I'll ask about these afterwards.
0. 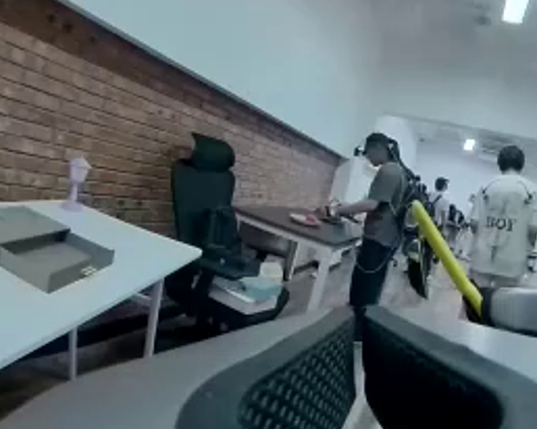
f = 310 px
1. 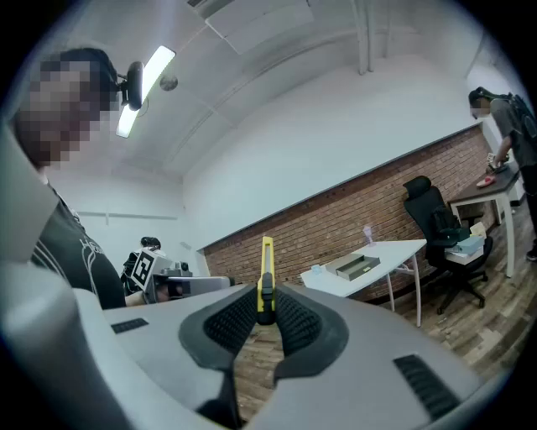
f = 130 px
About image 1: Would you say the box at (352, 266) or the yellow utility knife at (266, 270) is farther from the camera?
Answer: box
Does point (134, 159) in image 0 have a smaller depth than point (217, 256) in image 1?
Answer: Yes.
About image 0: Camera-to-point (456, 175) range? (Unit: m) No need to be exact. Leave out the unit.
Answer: 3.8
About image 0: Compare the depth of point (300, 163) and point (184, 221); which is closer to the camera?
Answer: point (184, 221)
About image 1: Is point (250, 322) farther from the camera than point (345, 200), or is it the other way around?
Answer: point (345, 200)
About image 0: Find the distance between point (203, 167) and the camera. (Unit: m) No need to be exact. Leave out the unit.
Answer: 1.6
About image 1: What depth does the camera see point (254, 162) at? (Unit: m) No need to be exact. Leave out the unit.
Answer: 1.6
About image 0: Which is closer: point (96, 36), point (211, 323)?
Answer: point (96, 36)
